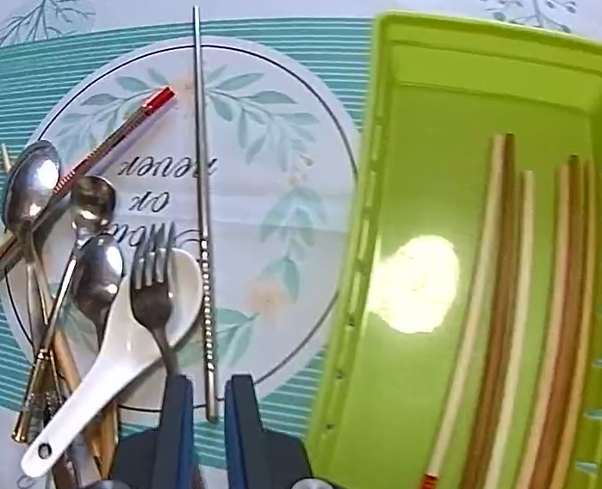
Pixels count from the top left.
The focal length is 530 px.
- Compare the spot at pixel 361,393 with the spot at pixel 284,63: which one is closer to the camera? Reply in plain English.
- The spot at pixel 361,393 is nearer the lens.
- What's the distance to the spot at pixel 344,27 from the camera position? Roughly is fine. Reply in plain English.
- Depth: 266 mm.
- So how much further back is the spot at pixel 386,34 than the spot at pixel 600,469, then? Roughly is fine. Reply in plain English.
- 55 mm.
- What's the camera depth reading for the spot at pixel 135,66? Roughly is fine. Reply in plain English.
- Depth: 280 mm.
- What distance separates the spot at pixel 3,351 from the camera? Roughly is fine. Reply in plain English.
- It's roughly 247 mm from the lens.
